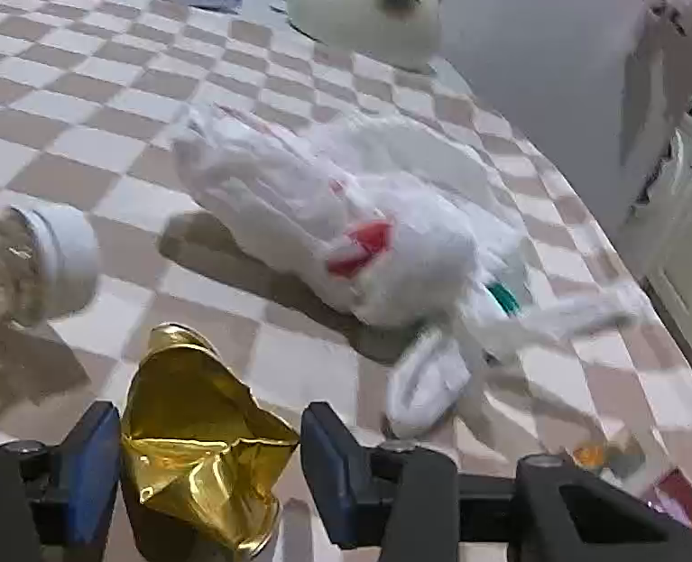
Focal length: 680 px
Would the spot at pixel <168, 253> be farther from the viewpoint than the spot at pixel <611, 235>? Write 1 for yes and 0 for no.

0

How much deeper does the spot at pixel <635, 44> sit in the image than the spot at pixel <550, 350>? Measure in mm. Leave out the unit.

582

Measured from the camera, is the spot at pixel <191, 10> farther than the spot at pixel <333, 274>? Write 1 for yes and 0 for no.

1

